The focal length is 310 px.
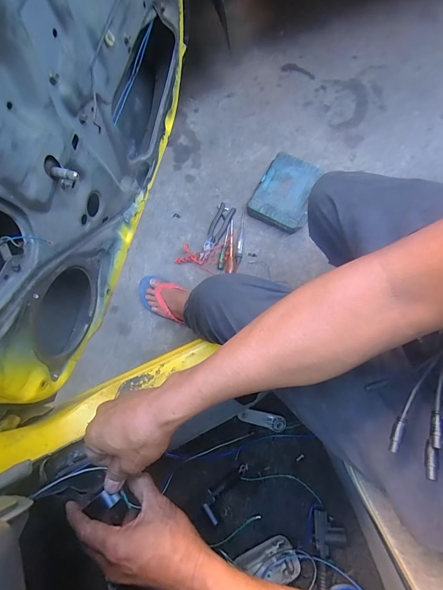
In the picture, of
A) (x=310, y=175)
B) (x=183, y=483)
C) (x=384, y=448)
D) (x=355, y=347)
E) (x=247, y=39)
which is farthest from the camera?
(x=247, y=39)

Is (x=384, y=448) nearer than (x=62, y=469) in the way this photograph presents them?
Yes

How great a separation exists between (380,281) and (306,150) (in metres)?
0.977

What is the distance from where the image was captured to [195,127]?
110.9 centimetres

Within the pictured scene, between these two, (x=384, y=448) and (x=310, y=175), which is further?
(x=310, y=175)

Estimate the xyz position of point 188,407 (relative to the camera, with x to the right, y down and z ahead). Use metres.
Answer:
(-0.031, 0.107, 0.298)

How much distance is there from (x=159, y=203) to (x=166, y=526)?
0.896m

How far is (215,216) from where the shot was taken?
100.9 cm

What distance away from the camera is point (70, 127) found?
0.423 m

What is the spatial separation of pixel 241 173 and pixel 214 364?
90.8 cm

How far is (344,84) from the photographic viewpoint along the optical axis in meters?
1.144

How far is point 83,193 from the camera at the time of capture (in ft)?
1.638

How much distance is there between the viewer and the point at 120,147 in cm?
57.4

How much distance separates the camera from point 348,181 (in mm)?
564

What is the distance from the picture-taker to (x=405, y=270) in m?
0.232

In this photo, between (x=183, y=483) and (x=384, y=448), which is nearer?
(x=384, y=448)

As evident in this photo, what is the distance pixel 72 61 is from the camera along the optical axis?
40.4 cm

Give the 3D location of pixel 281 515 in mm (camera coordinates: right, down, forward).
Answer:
(116, 425, 603)

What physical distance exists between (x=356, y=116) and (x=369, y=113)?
0.182 ft

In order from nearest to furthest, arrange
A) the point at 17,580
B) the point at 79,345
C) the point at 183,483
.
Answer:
1. the point at 17,580
2. the point at 79,345
3. the point at 183,483

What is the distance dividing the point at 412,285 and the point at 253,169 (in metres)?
0.939

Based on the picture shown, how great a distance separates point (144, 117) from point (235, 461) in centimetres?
82.0

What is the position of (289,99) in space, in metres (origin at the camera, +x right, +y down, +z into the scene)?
(0.249, -0.715, 1.143)
